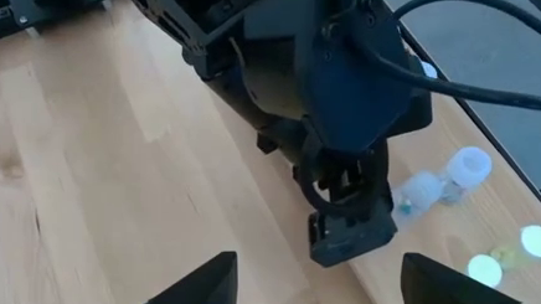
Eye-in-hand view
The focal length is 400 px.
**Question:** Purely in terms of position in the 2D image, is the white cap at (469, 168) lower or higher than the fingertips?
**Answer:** higher

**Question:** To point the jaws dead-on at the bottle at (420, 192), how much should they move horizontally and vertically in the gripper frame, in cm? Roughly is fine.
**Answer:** 13 to the right, 7 down

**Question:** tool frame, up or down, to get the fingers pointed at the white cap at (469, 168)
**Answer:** down

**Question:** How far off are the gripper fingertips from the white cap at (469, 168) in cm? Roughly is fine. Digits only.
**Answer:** 29

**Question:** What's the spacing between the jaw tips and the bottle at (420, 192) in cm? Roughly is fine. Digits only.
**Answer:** 30

